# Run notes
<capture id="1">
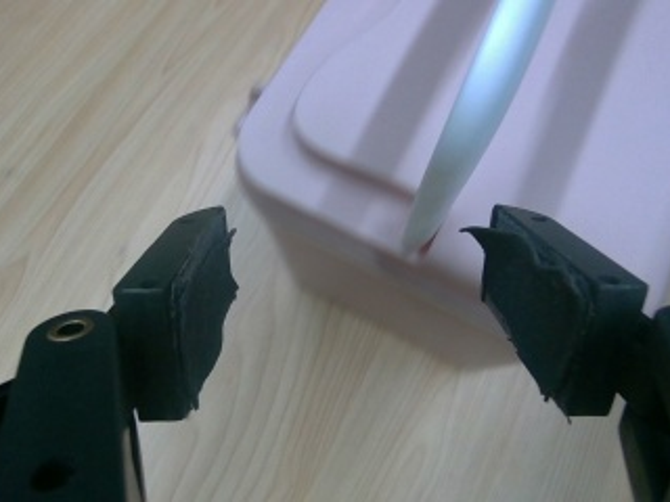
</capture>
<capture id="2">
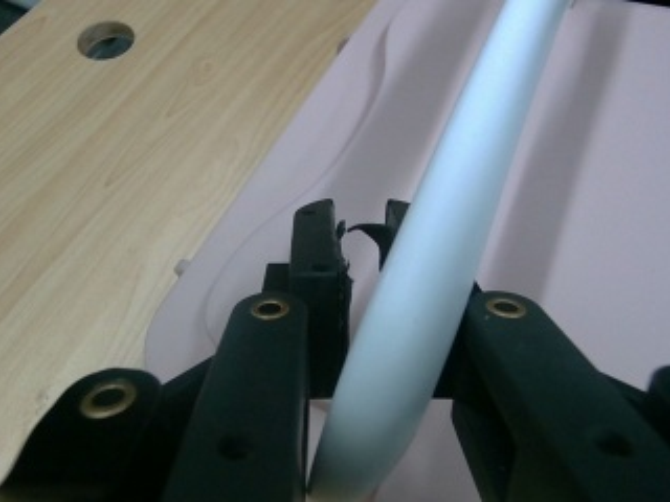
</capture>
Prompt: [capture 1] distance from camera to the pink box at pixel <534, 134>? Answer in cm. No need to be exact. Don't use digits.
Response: Eighteen centimetres

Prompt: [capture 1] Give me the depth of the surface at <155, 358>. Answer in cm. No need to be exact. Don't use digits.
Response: Eight centimetres

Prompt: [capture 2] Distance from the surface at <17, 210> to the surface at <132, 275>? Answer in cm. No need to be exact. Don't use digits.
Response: Ten centimetres

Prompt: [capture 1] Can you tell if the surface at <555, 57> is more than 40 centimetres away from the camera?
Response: No

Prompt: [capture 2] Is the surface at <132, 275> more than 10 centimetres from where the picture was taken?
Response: Yes

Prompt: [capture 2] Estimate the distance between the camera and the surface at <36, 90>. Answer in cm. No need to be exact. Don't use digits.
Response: Thirty-seven centimetres

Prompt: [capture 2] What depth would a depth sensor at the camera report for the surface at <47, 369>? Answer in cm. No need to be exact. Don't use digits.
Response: Twenty-seven centimetres

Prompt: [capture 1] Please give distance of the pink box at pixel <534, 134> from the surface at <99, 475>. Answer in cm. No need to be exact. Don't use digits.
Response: Eighteen centimetres

